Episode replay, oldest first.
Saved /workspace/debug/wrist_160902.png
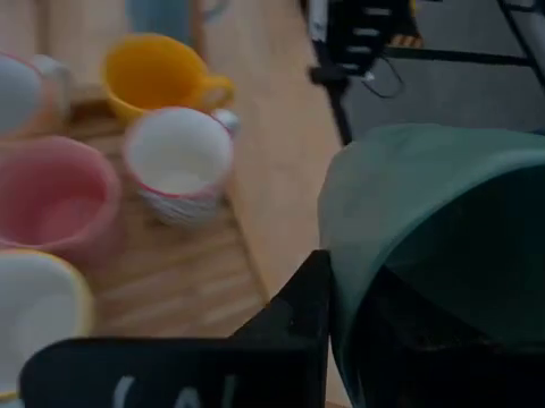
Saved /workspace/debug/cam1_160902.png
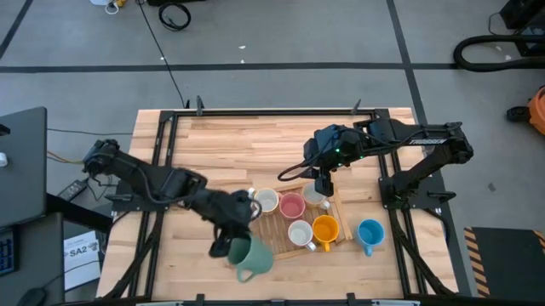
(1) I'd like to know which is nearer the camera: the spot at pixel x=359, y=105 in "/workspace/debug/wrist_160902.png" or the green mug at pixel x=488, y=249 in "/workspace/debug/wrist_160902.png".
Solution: The green mug at pixel x=488, y=249 in "/workspace/debug/wrist_160902.png".
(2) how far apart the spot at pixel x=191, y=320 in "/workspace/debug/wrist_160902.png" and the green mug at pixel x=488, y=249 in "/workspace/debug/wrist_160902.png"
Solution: Around 0.286 m.
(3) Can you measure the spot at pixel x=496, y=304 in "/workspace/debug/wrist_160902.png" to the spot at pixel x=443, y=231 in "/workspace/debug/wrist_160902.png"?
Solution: Around 0.041 m.
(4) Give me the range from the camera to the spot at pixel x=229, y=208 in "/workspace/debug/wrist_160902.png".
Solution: Around 0.407 m.
